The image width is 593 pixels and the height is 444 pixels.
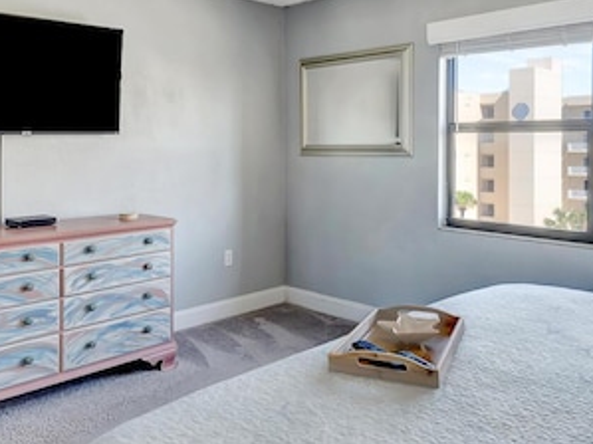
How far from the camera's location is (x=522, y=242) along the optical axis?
317 cm

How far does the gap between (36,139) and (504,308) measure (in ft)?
8.52

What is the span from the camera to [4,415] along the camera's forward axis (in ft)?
8.97

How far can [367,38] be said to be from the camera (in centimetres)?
375

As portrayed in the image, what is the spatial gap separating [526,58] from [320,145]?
160 cm

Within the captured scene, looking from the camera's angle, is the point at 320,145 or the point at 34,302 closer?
the point at 34,302

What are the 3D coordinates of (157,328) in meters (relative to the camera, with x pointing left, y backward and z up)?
(0.78, -3.22, -0.57)

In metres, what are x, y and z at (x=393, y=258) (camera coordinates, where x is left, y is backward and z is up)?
(-0.64, -3.78, -0.22)

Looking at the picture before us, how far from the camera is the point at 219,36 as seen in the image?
153 inches

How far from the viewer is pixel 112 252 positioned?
299 cm

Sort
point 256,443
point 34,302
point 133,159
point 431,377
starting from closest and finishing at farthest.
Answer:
point 256,443
point 431,377
point 34,302
point 133,159

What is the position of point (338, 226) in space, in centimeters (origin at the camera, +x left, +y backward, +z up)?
(-30, -411, -1)

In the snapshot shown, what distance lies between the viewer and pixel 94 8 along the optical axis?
3.24m

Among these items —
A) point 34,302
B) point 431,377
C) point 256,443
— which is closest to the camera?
point 256,443

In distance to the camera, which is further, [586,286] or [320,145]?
[320,145]

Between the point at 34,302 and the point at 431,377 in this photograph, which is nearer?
the point at 431,377

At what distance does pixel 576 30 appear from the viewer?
110 inches

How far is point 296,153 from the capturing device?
14.3ft

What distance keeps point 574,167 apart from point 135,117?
262cm

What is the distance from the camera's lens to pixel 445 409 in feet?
4.57

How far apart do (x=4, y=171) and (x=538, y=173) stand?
2.98 meters

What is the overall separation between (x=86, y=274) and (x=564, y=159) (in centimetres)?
261

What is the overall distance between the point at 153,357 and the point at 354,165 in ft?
5.97
